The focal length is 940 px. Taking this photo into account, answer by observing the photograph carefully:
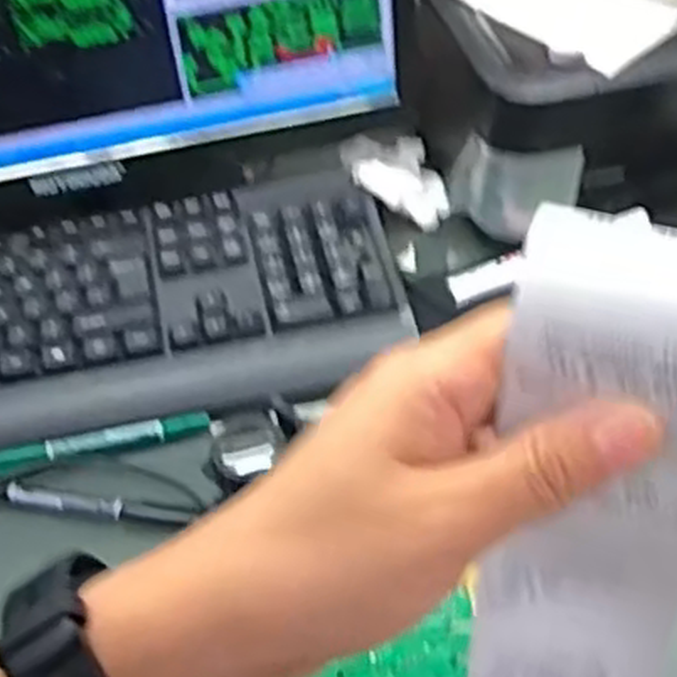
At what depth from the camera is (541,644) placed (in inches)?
10.56

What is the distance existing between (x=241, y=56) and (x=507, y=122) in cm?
16.2

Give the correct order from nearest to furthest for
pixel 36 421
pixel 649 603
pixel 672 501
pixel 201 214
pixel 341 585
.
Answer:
pixel 341 585, pixel 672 501, pixel 649 603, pixel 36 421, pixel 201 214

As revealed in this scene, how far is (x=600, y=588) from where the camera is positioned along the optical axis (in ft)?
0.85

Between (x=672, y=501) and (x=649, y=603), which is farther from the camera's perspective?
(x=649, y=603)

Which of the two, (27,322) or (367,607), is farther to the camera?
(27,322)

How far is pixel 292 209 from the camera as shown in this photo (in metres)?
0.60

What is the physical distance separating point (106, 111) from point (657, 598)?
1.446ft

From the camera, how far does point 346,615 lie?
208 millimetres

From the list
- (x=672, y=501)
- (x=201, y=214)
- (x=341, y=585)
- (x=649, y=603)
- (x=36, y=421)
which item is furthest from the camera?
(x=201, y=214)

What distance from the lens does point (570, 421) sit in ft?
0.72

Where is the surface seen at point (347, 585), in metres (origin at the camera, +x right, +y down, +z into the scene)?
(0.002, 0.055, 0.206)

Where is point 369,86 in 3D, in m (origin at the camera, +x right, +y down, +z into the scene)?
(0.019, -0.156, 0.595)

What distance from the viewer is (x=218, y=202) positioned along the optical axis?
0.61 meters

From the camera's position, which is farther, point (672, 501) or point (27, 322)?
point (27, 322)

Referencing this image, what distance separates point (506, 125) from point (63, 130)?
0.872ft

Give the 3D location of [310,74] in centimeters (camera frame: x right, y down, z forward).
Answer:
(-1.8, -16.0, 58.3)

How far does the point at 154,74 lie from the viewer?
56.3 centimetres

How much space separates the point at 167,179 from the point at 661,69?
32.2 cm

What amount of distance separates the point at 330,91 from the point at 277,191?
0.07m

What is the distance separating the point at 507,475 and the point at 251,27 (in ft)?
1.35

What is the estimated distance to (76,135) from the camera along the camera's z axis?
1.879 ft

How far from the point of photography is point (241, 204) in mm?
614
